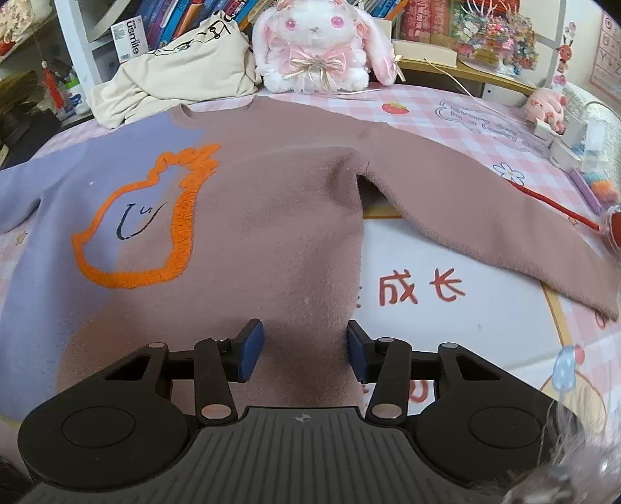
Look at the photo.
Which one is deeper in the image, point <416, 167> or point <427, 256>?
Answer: point <416, 167>
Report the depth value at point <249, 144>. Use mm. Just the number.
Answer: 253
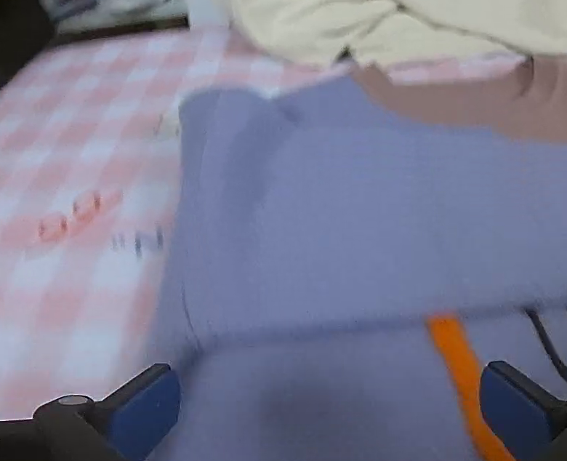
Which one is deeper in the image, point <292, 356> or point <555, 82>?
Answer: point <555, 82>
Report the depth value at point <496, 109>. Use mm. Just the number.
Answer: 312
